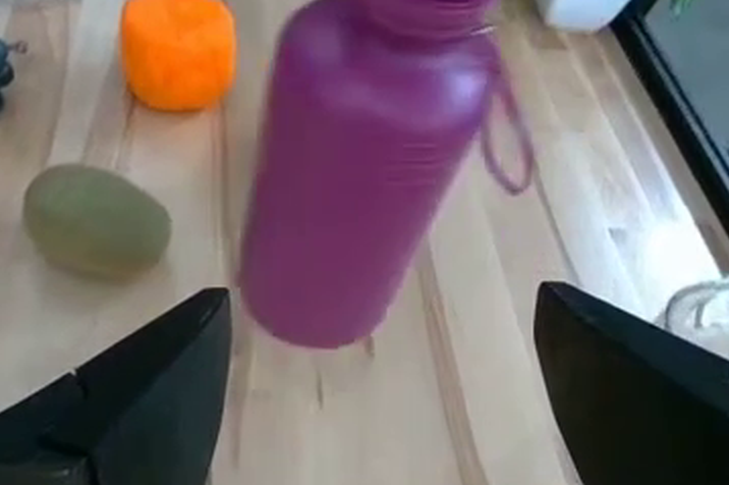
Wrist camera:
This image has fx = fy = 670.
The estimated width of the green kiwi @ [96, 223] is 7 centimeters.
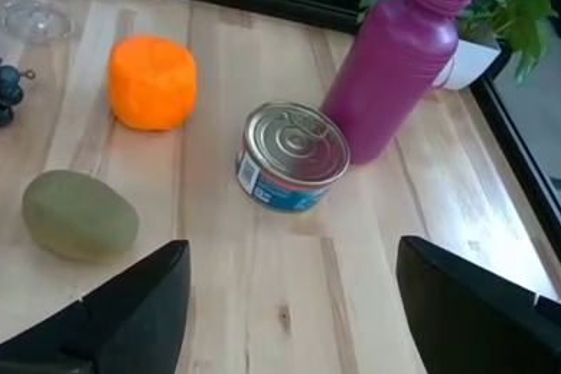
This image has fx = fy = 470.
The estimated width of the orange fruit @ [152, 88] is 7 centimeters.
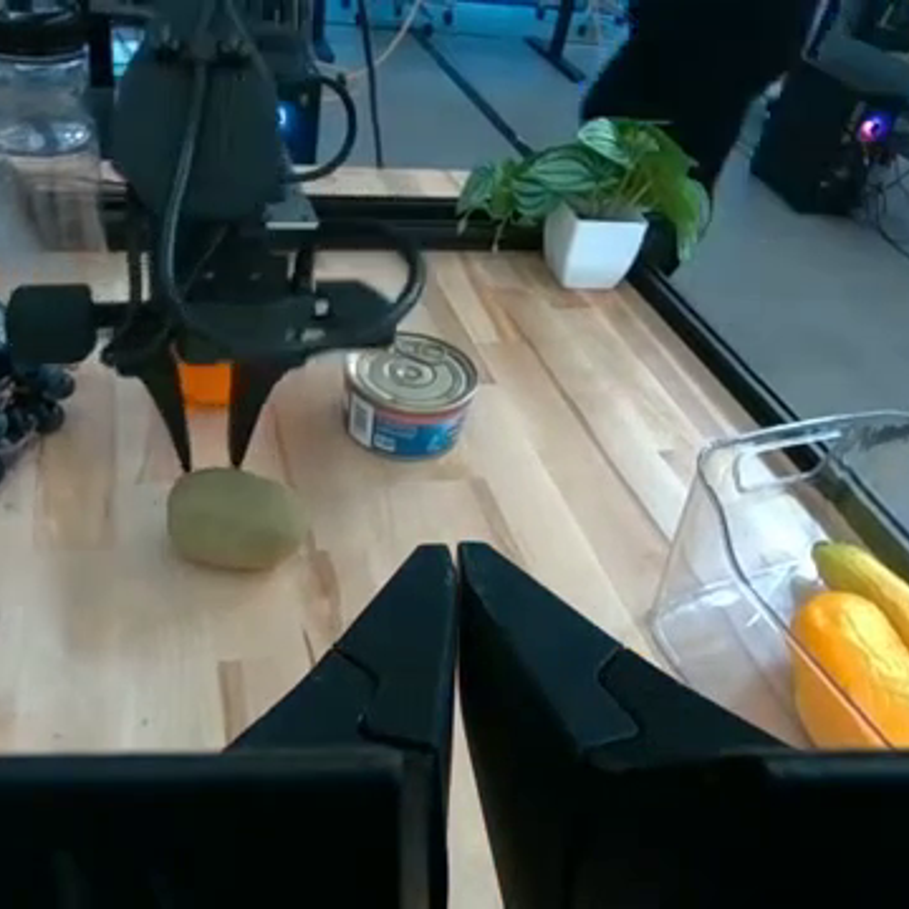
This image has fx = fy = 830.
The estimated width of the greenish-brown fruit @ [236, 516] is 5 centimeters.
